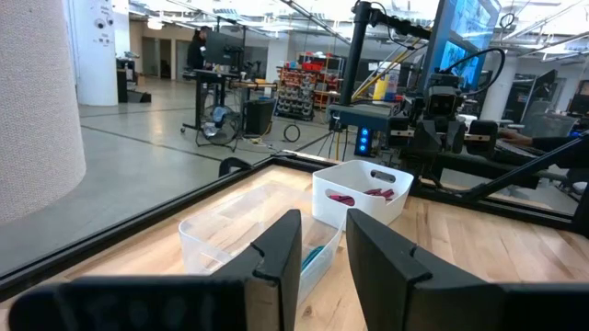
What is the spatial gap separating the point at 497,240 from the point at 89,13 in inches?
183.98

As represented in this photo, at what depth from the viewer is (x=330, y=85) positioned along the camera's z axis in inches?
166.76

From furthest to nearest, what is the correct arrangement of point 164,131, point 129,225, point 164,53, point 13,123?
point 164,53
point 164,131
point 129,225
point 13,123

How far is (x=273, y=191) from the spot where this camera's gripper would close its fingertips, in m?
0.42

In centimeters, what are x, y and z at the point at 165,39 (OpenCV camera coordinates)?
(-210.0, -204.7, 470.9)

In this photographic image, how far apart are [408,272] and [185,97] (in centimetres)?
499.1

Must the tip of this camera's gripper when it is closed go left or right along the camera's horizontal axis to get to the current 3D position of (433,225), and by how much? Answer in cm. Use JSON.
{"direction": "right", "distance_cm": 20.2}

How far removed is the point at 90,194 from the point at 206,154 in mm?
1030

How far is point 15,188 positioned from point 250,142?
123.84 inches

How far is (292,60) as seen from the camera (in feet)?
14.88

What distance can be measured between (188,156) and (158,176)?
1.591 feet

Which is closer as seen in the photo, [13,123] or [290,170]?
[13,123]

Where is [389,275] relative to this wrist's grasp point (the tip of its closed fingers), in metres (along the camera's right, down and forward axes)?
(0.011, 0.005, -0.042)

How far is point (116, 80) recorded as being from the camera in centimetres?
398.3

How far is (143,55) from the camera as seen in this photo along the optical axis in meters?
4.87

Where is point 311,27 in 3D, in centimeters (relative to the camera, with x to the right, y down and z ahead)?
(20.9, -204.9, 429.9)

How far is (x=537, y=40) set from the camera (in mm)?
3598

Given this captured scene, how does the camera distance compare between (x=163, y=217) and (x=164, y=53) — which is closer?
(x=163, y=217)

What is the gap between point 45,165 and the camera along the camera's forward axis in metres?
0.15

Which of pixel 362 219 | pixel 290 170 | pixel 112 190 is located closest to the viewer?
pixel 362 219

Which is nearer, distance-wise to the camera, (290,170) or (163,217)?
(163,217)

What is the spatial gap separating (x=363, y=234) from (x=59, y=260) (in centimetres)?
36.9

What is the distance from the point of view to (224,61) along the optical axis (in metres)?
3.05

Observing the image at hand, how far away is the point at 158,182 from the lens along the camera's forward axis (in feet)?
7.07

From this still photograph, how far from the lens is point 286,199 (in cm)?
49.8

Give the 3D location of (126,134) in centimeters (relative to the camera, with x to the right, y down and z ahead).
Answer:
(-180.9, -35.8, 313.9)

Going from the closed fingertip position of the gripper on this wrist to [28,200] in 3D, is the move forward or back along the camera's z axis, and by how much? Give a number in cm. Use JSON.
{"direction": "forward", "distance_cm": 3.1}
